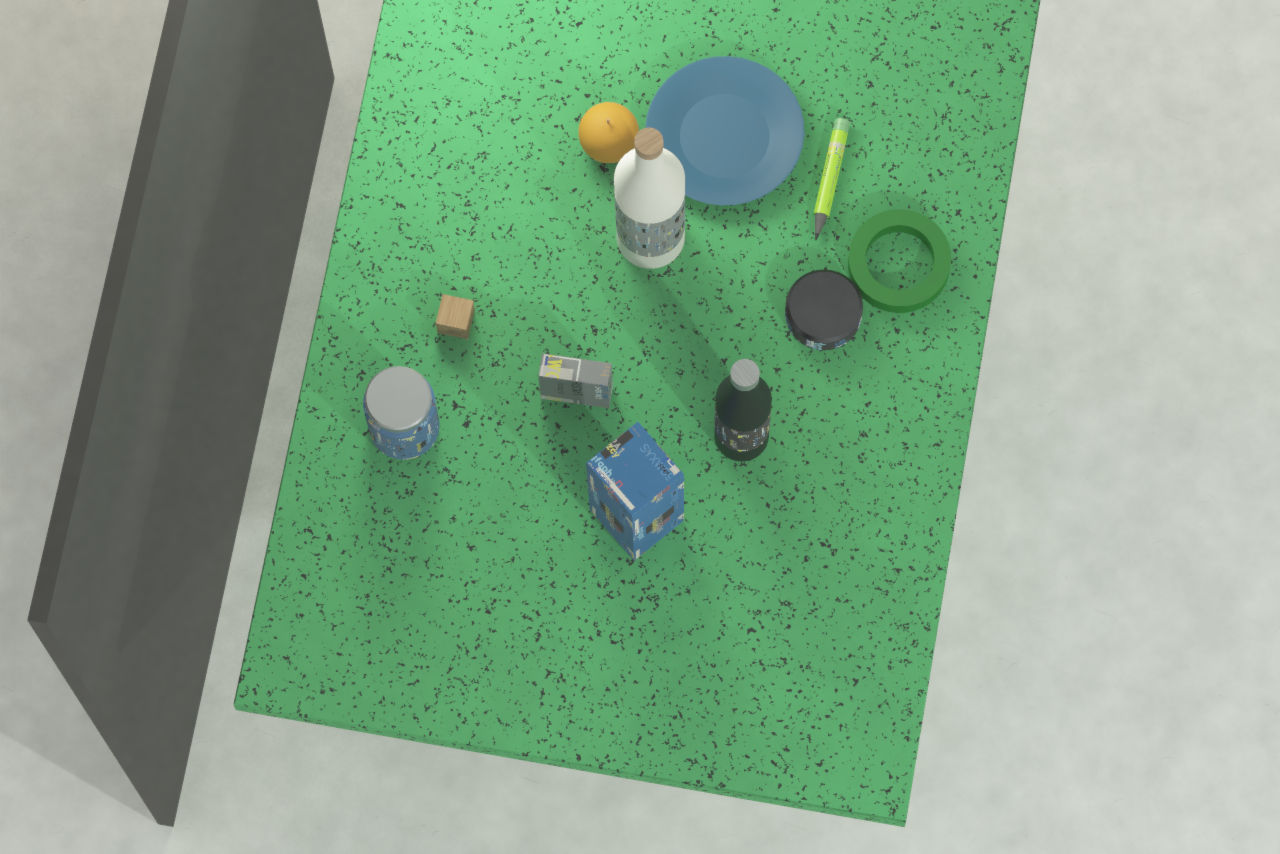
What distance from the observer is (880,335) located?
176.69 inches

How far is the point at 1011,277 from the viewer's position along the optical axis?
5.336 m

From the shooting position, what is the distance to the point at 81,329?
532.7 centimetres

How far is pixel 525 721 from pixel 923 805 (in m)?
0.922

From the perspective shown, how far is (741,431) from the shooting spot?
4.337 m

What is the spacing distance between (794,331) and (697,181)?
0.687ft

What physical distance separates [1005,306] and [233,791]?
3.882 feet

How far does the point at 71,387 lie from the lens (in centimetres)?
530.5

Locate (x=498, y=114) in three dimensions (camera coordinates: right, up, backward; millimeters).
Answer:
(-159, 351, -4566)

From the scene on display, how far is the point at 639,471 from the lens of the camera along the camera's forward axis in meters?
4.252

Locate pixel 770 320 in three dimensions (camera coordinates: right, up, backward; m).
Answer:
(0.144, 0.118, -4.494)

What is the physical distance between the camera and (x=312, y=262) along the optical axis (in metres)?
5.351

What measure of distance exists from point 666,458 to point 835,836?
1020mm

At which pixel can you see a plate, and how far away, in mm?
(729, 128), 4554 mm

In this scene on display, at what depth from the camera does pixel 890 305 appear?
4.473m

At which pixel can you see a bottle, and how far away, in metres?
(650, 202), 4.322 metres
